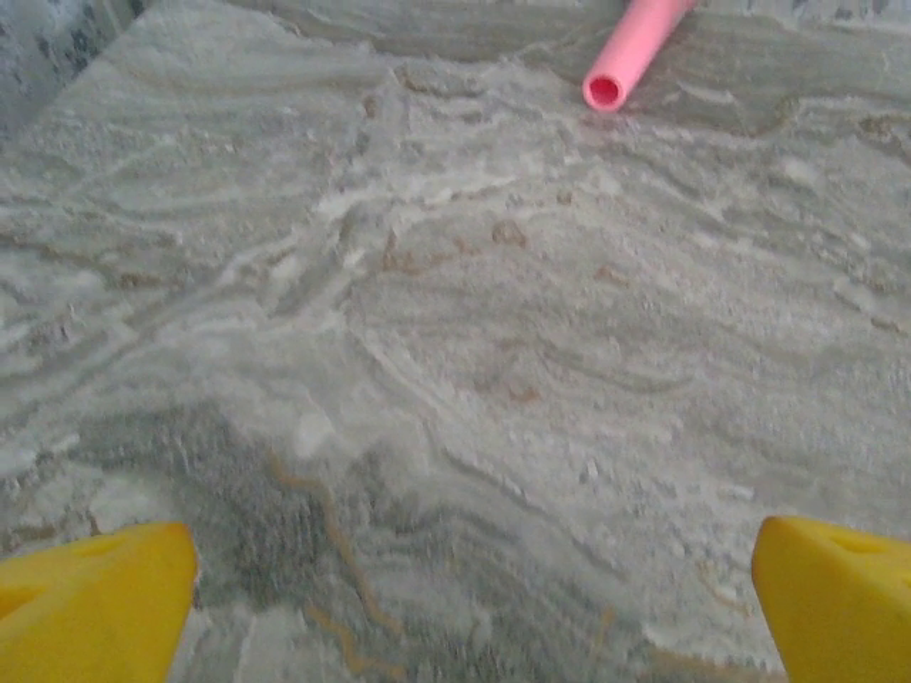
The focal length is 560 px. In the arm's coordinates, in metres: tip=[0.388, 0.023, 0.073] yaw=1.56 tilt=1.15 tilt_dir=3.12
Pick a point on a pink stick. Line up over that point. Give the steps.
Pink stick: at (646, 24)
Going straight down, the gripper lands at: (465, 634)
Offset right in the picture ~ 0.093 m
Offset up in the picture ~ 0.278 m
Picture right, in the arm's axes = (cos(yaw), sin(yaw)) = (cos(1.56), sin(1.56)) = (0.011, 1.000)
Picture up, in the arm's axes = (-sin(yaw), cos(yaw)) = (-1.000, 0.011)
Move = offset right * picture right + offset up * picture up = 0.093 * (0.011, 1.000) + 0.278 * (-1.000, 0.011) = (-0.277, 0.096) m
Goal = tip + move = (0.388, 0.023) + (-0.277, 0.096) = (0.111, 0.119) m
Length of the move = sqrt((-0.277)**2 + 0.096**2) = 0.293 m
Lined up before moving (within 0.02 m)? 0.293 >= 0.02, so no
